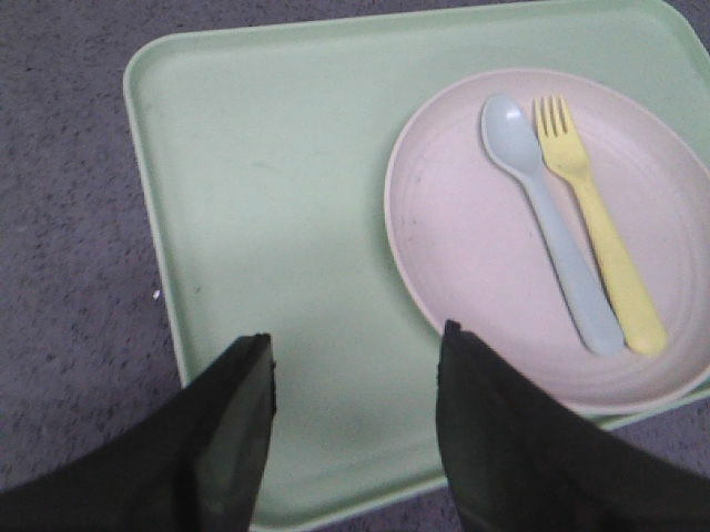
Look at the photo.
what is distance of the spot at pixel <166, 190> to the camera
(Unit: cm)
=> 28.0
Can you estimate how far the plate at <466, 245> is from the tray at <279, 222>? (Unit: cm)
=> 10.2
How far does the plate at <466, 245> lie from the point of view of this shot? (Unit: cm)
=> 29.5
